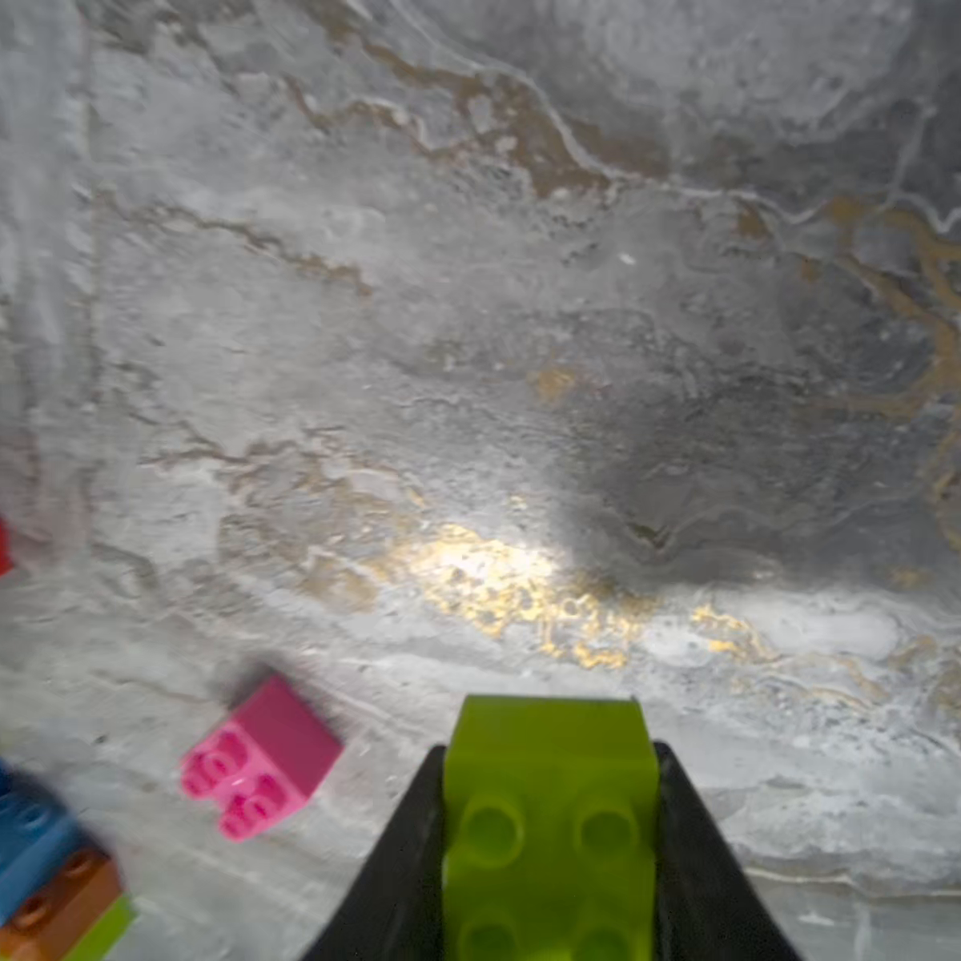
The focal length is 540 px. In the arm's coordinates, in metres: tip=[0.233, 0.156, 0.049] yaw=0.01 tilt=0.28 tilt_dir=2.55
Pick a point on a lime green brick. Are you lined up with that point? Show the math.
Lime green brick: pixel (549, 798)
Spot straight below the gripper: (557, 777)
Offset right in the picture ~ 0.002 m
Offset up in the picture ~ 0.012 m (as if seen from straight overhead; perspective puts the point's pixel below the landing spot)
Picture right, in the arm's axes = (cos(yaw), sin(yaw)) = (cos(0.01), sin(0.01)) = (1.000, 0.010)
Picture up, in the arm's axes = (-sin(yaw), cos(yaw)) = (-0.010, 1.000)
Move = offset right * picture right + offset up * picture up = 0.002 * (1.000, 0.010) + 0.012 * (-0.010, 1.000) = (0.002, 0.012) m
Target = tip + move = (0.233, 0.156) + (0.002, 0.012) = (0.235, 0.168) m
Distance to move = sqrt(0.002**2 + 0.012**2) = 0.012 m
Lined up (within 0.02 m)? 0.012 < 0.02, so yes
